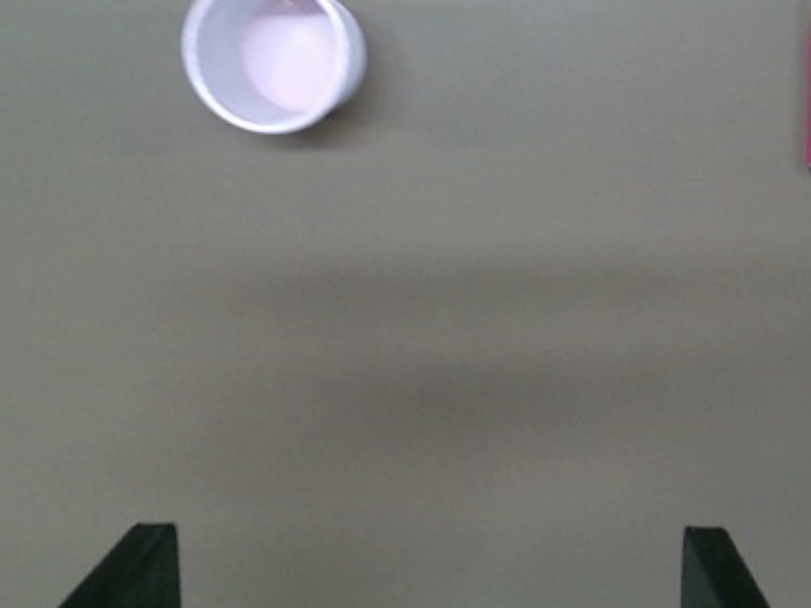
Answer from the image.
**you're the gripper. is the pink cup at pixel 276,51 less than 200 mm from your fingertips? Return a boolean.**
false

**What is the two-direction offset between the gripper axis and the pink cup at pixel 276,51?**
128 mm left and 139 mm up

